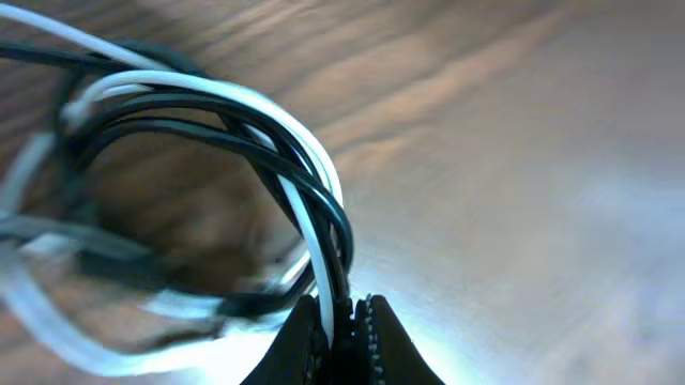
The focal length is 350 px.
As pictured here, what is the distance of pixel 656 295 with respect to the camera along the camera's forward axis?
0.800 feet

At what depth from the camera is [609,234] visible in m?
0.227

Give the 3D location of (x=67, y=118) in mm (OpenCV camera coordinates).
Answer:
(-99, -27, 123)

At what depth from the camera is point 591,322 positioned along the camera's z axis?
222 millimetres

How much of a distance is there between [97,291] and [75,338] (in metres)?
0.018

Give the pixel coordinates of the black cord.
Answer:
[344,241]

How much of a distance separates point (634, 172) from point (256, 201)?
252mm

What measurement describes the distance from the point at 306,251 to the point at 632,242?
0.227 meters

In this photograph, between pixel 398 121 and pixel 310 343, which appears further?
pixel 398 121

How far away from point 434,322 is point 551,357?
9.1 cm

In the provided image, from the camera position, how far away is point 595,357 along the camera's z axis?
223 mm

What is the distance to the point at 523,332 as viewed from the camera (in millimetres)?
203

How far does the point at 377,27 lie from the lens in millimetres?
171

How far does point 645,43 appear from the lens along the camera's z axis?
0.239m

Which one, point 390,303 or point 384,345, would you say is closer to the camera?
point 384,345

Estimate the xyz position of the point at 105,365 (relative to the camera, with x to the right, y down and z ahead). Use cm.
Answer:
(-9.2, 6.6, 13.2)

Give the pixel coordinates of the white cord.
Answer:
(319,262)

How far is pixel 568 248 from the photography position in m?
0.215

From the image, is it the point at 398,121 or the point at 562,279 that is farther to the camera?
the point at 562,279
